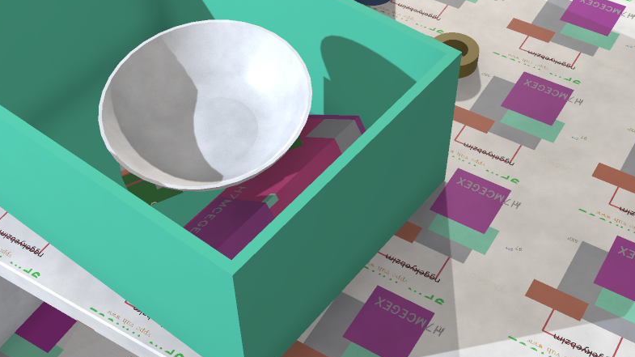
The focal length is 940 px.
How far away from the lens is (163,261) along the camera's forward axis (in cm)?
73.5

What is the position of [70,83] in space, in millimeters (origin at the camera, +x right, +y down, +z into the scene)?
(-269, -103, 1020)

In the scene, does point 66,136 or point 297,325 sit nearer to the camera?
point 297,325

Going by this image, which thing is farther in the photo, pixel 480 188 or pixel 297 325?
pixel 480 188

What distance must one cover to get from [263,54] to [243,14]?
0.485 ft

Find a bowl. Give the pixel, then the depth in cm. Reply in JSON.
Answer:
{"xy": [205, 105], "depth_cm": 85.2}

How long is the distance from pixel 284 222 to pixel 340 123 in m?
0.198

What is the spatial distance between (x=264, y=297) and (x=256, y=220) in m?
0.089

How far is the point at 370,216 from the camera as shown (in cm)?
82.9

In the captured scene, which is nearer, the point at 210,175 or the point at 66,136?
the point at 210,175

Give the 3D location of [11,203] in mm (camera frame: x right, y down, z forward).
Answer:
(-294, 24, 900)

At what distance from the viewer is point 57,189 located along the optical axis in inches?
31.19

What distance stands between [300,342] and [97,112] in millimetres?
362

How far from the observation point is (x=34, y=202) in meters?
0.853

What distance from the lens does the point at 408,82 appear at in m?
0.873

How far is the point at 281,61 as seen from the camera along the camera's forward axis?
0.832 metres

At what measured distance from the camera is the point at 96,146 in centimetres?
97.9

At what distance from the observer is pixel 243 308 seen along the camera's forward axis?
2.318 feet
